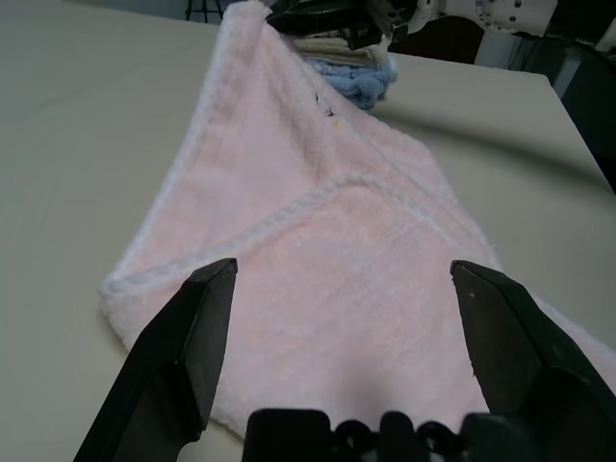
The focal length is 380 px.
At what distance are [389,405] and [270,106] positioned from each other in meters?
0.218

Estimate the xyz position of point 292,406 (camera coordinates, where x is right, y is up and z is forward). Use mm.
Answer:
(-7, -74, 165)

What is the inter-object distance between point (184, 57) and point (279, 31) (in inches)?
12.16

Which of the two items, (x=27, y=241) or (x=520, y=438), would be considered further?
(x=27, y=241)

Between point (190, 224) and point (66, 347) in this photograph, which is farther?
point (190, 224)

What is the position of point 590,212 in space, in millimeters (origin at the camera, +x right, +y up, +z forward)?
(240, 20, 322)

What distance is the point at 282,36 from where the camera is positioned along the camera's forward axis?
0.293m

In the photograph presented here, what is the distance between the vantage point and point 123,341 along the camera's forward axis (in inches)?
7.17

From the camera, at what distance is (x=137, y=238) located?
0.240 meters

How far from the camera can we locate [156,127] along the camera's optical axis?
1.196 feet

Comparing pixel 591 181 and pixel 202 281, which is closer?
pixel 202 281

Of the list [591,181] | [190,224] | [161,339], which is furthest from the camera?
[591,181]

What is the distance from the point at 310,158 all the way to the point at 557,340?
0.762 feet

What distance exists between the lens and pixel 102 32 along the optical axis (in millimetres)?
611

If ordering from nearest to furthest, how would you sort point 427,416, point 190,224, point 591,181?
point 427,416 < point 190,224 < point 591,181

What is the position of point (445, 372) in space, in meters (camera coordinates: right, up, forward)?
(0.068, -0.069, 0.190)

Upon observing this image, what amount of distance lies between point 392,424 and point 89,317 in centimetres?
18.1

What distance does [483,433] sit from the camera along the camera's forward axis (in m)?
0.058

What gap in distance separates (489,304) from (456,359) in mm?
116

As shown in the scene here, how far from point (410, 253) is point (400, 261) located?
0.046 feet

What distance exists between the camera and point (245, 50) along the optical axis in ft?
0.886

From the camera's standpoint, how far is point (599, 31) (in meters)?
0.289

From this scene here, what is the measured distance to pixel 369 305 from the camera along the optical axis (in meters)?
0.212
